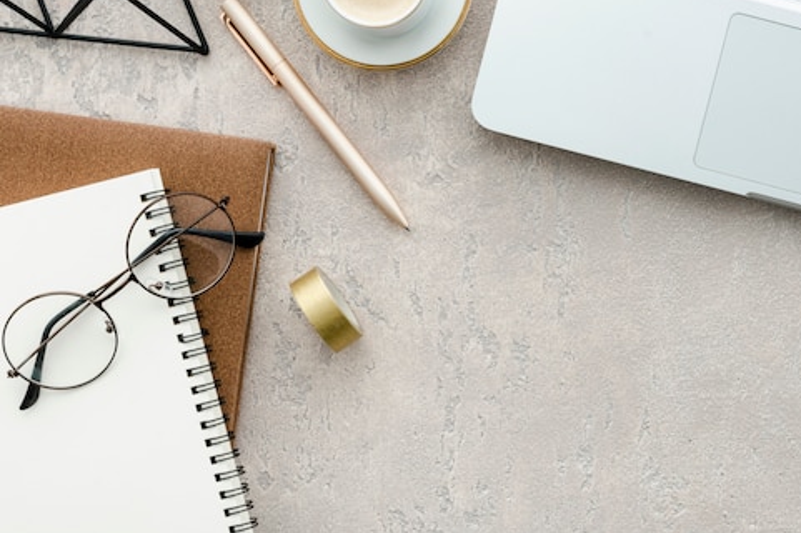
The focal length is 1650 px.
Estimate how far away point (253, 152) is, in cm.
81.5
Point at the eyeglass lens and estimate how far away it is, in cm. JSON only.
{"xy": [180, 245], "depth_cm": 81.0}
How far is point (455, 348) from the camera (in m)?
0.820
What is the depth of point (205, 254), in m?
0.813
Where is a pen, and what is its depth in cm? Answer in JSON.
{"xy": [307, 104], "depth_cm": 81.1}
